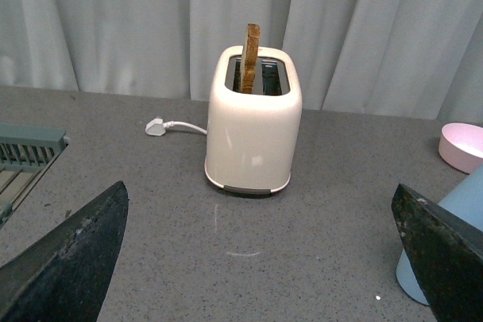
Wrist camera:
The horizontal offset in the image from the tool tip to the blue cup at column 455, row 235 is 1.7 inches right.
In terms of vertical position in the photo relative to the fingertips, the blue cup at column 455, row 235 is further down.
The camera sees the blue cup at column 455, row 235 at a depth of 2.9 inches.
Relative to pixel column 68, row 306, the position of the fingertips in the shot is higher.
